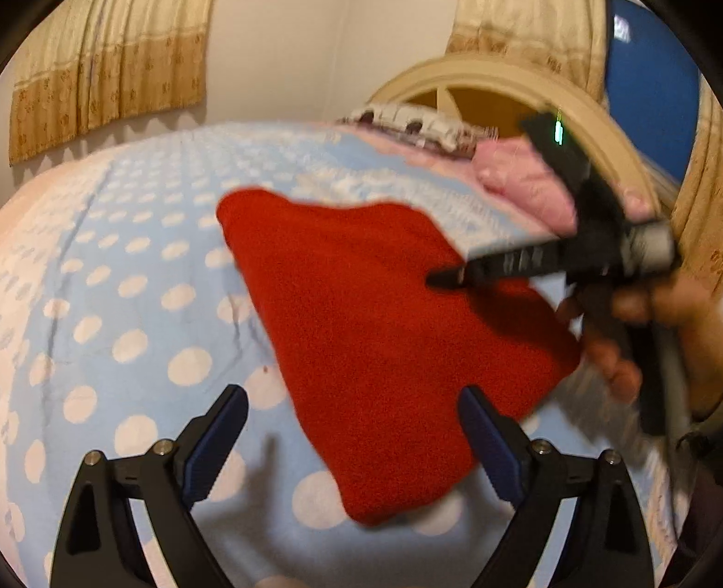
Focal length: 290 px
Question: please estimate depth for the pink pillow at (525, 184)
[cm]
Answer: 55.5

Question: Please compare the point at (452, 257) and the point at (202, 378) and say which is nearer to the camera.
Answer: point at (202, 378)

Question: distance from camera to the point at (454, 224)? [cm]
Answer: 40.9

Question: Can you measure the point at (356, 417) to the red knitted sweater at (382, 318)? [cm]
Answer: 6.3

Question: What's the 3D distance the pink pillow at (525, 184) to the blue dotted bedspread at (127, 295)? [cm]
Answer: 74.7

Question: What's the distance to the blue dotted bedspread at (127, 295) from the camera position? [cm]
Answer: 17.8

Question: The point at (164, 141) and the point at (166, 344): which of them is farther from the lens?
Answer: point at (164, 141)

